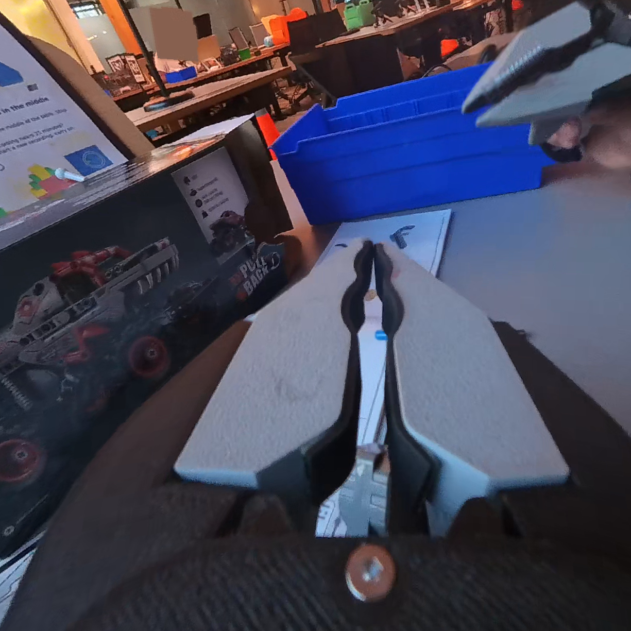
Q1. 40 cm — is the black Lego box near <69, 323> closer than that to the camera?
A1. yes

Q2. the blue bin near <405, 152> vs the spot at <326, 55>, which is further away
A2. the spot at <326, 55>

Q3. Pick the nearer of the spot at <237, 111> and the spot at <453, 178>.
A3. the spot at <453, 178>

